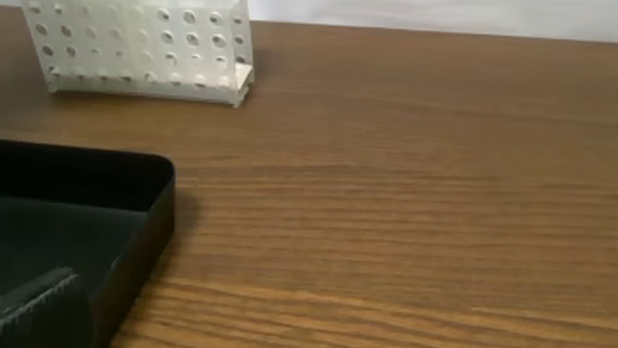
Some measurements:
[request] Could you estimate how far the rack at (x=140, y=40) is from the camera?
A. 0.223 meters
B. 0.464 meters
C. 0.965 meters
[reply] B.
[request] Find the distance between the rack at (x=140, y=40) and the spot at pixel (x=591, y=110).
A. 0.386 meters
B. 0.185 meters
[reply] A.
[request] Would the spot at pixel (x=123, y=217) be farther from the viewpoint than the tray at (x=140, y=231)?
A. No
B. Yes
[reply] B.
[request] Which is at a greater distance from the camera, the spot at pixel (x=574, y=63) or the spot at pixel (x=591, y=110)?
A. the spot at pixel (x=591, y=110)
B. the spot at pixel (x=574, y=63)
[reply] B.
